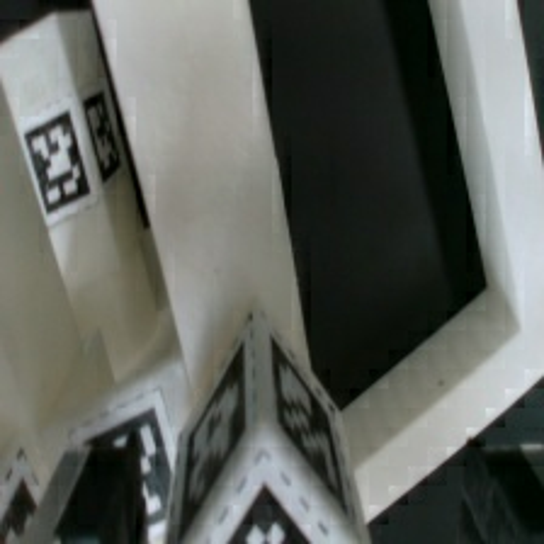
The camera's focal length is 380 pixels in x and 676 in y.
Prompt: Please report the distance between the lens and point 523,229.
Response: ~17.3 centimeters

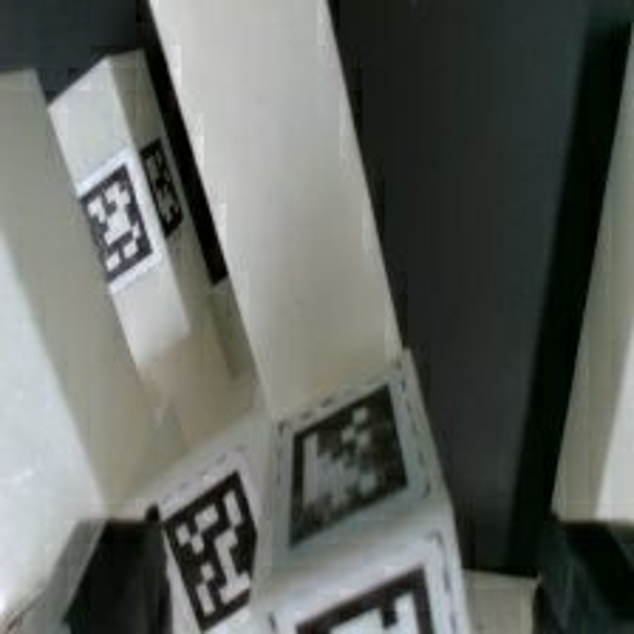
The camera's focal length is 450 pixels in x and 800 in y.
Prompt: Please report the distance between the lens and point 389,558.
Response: ~7.2 centimeters

